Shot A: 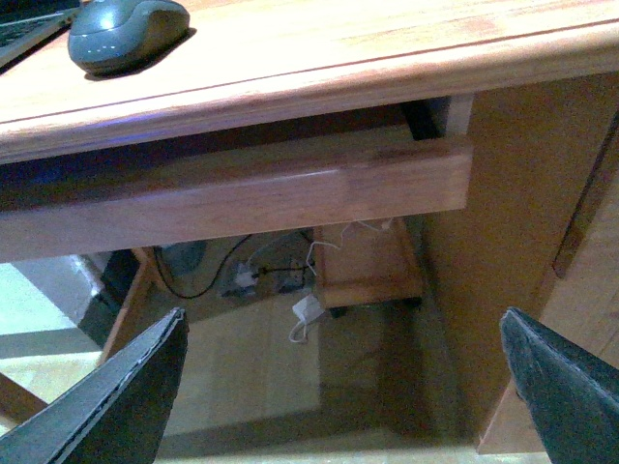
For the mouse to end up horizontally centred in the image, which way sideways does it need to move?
Right.
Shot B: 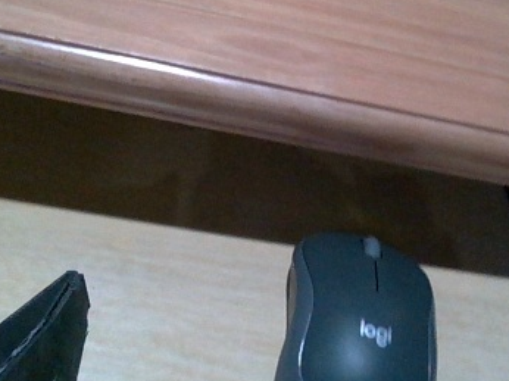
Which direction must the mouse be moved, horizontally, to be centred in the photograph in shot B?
Left.
